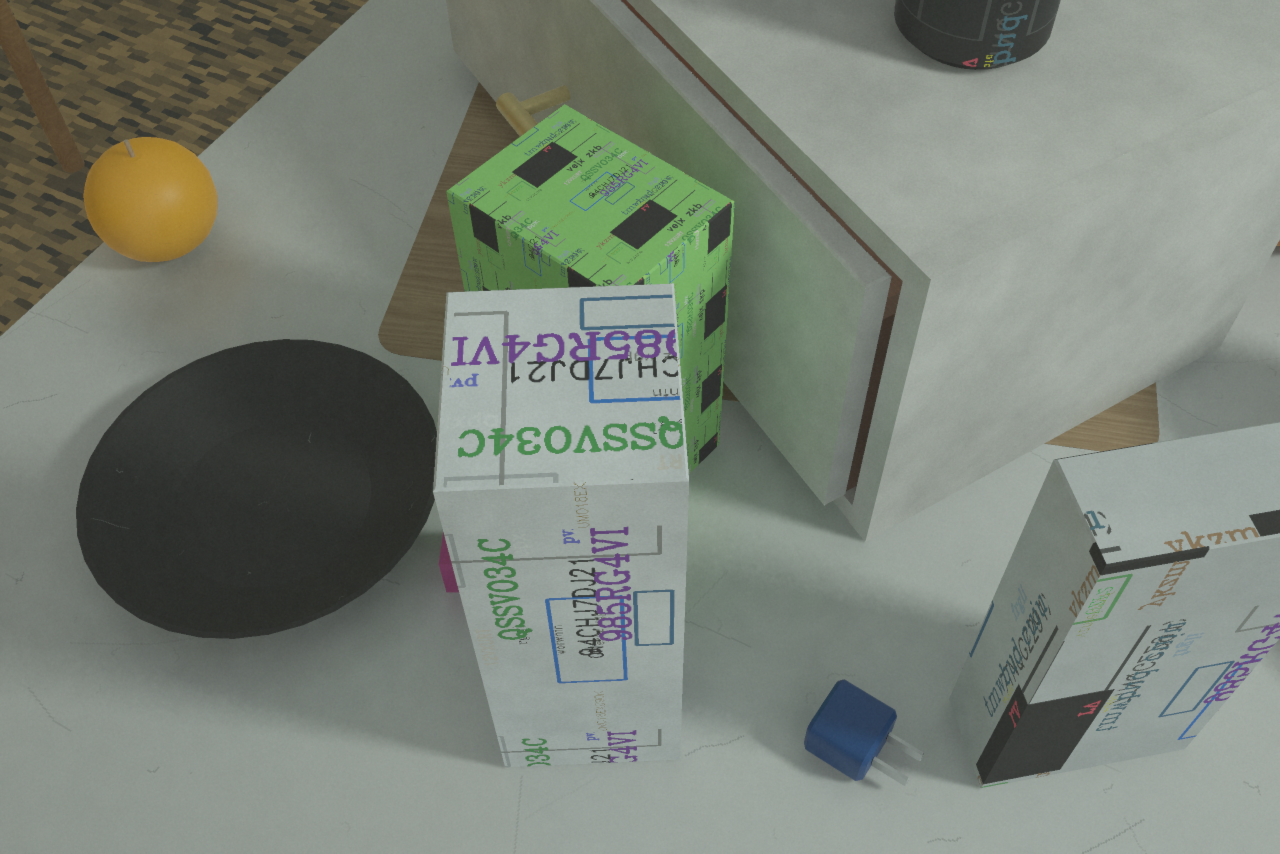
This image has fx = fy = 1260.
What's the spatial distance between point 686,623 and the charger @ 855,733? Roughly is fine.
9cm
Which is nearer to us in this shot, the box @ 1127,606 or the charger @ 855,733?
the box
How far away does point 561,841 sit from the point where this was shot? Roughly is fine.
51cm
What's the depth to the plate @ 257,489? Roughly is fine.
61cm
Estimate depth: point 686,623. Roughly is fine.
56cm
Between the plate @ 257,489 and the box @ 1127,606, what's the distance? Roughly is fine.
40cm
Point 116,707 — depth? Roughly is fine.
54cm
